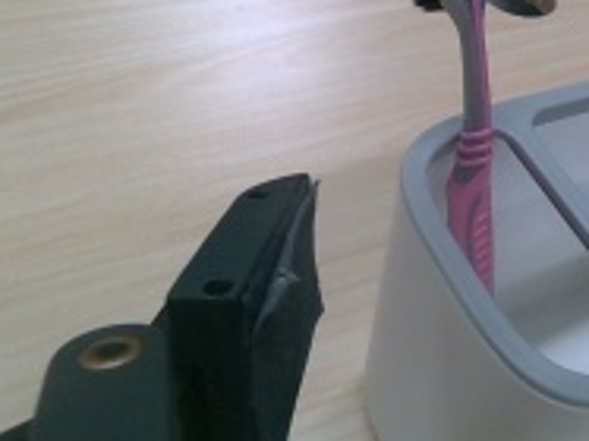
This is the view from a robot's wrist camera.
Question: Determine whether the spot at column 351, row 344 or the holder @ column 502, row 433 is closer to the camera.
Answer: the holder @ column 502, row 433

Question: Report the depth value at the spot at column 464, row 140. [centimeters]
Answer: ~15.4 centimeters

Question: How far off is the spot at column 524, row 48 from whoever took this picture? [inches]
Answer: ~14.2 inches

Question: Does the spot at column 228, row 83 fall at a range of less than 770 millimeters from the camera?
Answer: yes

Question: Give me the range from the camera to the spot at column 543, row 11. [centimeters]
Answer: ~40.3 centimeters

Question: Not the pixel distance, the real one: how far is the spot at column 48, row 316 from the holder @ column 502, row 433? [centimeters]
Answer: ~16.7 centimeters

